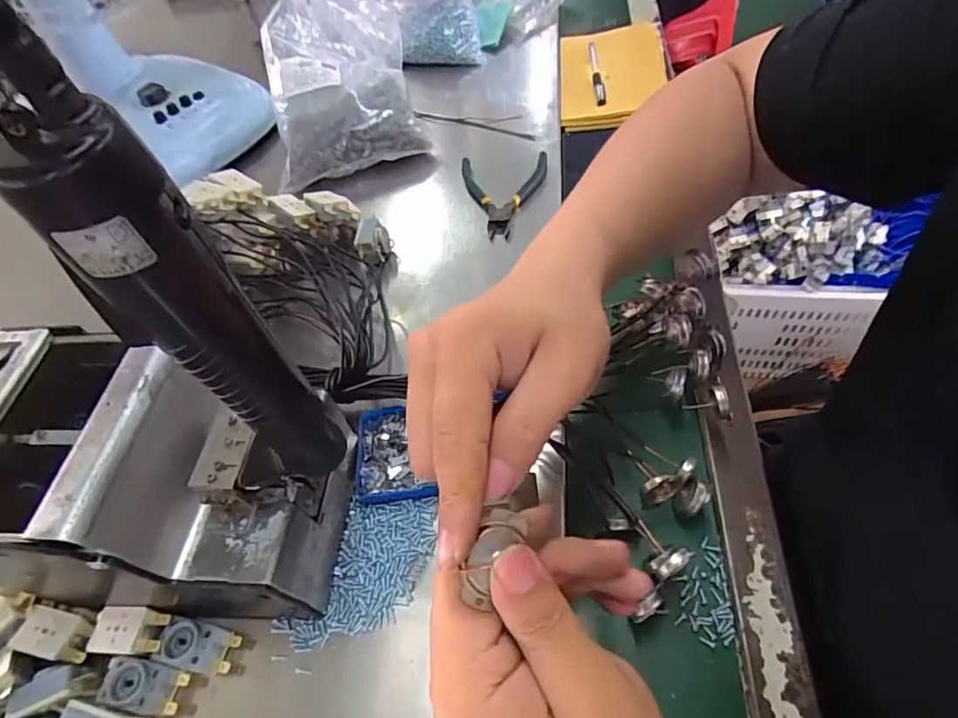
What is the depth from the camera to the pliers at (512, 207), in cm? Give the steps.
Opposite edges: (544, 151), (491, 238)
True size across the view ~ 10.3 cm
Size in pixels = sqrt((544 - 491)**2 + (238 - 151)**2) = 102 px
Focal length ~ 530 px
Depth = focal length * true size / size in pixels = 530 * 10.3 / 102 = 53.5 cm
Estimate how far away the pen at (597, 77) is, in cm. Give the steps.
Opposite edges: (590, 41), (603, 106)
True size across the view ~ 8.3 cm
Size in pixels = sqrt((603 - 590)**2 + (106 - 41)**2) = 66 px
Depth = focal length * true size / size in pixels = 530 * 8.3 / 66 = 66.7 cm
